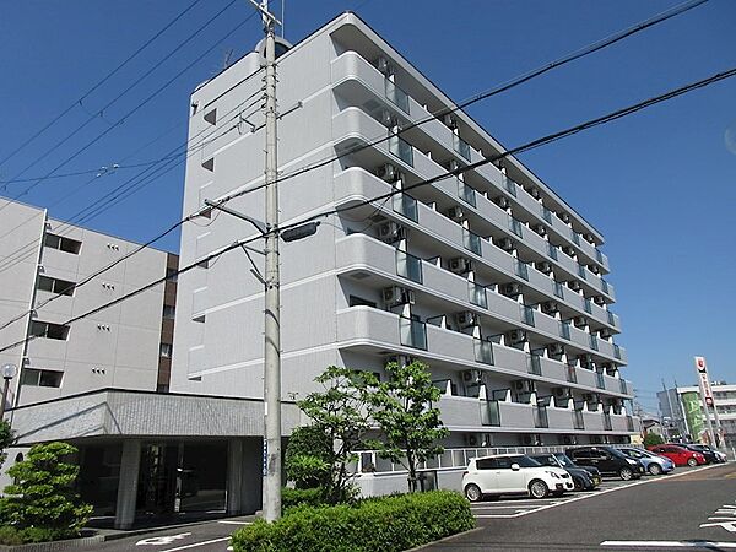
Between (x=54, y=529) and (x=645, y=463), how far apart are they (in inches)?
1026

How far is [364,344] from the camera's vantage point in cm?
1861

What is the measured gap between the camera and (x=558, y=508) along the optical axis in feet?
48.4

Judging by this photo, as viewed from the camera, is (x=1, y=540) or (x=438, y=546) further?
(x=1, y=540)

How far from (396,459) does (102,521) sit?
423 inches

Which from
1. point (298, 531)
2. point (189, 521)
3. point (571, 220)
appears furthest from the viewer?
point (571, 220)

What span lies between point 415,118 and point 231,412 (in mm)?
15013

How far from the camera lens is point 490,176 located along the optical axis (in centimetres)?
3056

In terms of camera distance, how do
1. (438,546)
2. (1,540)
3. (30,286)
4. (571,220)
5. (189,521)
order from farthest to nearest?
1. (571,220)
2. (30,286)
3. (189,521)
4. (1,540)
5. (438,546)

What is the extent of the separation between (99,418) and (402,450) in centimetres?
780

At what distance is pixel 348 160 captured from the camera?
22.0m

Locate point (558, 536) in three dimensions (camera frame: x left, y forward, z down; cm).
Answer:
(-360, 1023, 492)

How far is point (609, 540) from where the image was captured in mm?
9570

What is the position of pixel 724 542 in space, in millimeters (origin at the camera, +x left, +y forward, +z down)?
(-5766, 8773, 4317)

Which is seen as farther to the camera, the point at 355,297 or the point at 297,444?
the point at 355,297

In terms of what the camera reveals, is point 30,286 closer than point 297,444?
No

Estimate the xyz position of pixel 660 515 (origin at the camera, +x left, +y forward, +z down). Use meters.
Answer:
(-6.56, 12.16, 5.38)

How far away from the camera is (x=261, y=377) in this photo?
20.8m

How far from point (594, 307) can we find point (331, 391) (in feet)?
116

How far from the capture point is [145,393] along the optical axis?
15.0 meters

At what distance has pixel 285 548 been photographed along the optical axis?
8289mm

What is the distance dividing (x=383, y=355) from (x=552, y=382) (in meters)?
14.9

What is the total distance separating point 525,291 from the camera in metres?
32.6
